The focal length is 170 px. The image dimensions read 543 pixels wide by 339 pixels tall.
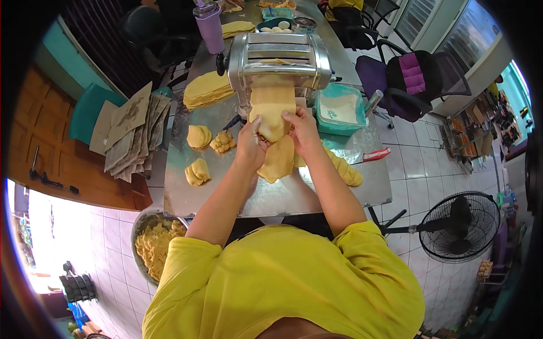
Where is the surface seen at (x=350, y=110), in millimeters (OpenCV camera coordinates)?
(241, -191, 488)

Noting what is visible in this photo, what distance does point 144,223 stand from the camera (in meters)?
0.63

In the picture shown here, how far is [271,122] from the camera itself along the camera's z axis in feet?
1.23

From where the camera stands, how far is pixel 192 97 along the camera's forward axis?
49.6 centimetres

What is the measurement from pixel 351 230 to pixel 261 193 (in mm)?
248

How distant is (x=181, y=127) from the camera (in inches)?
19.84

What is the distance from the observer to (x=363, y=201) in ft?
1.49

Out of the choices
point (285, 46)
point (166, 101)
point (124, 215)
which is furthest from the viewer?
point (124, 215)

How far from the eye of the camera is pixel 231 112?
51.7cm

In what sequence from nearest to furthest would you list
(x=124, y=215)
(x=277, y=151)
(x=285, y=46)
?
(x=285, y=46)
(x=277, y=151)
(x=124, y=215)

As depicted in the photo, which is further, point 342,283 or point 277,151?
point 277,151

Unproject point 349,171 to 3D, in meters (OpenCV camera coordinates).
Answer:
(0.201, 0.002, 0.438)

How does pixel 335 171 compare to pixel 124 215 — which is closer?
pixel 335 171

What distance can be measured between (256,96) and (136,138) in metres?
0.61

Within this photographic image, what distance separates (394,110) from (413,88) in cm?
19.7

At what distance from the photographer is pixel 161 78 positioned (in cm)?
127.3

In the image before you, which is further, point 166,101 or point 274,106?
point 166,101

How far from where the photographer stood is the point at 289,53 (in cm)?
35.2

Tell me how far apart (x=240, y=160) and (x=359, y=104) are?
1.260 ft

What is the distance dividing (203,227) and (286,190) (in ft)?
0.77

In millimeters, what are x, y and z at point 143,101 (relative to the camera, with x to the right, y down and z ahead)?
(-647, -347, 629)

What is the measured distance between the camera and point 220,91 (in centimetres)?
52.0

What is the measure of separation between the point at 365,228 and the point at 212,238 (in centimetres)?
30.1
